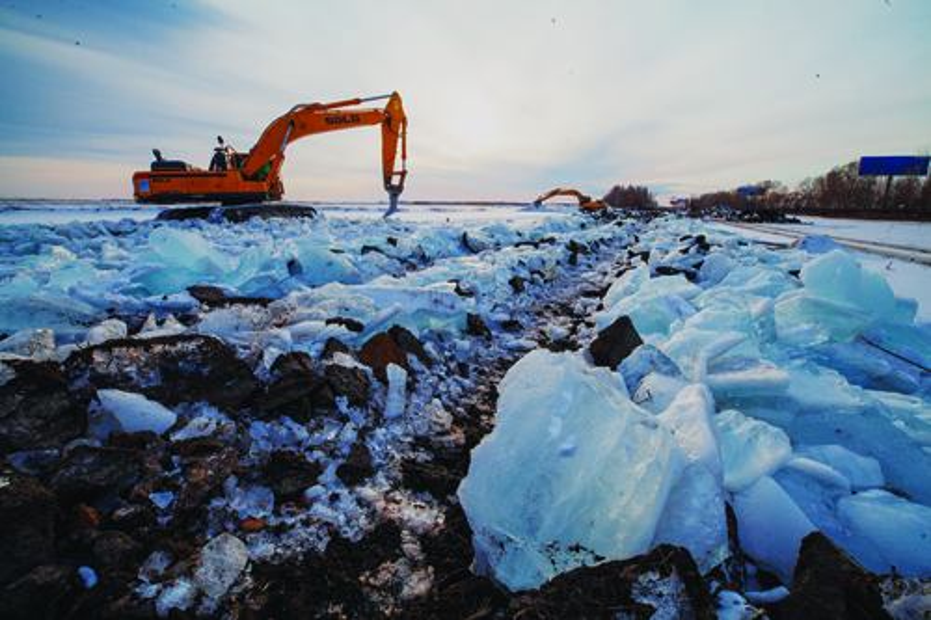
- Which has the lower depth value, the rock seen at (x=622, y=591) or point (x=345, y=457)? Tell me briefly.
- That's the rock seen at (x=622, y=591).
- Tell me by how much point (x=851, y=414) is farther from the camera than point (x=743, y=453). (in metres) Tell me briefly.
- Around 0.28 m deeper.
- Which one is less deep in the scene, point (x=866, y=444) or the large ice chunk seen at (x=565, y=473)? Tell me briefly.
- The large ice chunk seen at (x=565, y=473) is the nearer one.
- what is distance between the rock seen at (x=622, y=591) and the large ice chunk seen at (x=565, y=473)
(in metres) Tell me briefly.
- Around 0.36 m, point to point.
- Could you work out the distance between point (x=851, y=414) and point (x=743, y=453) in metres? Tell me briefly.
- They're about 0.72 m apart.
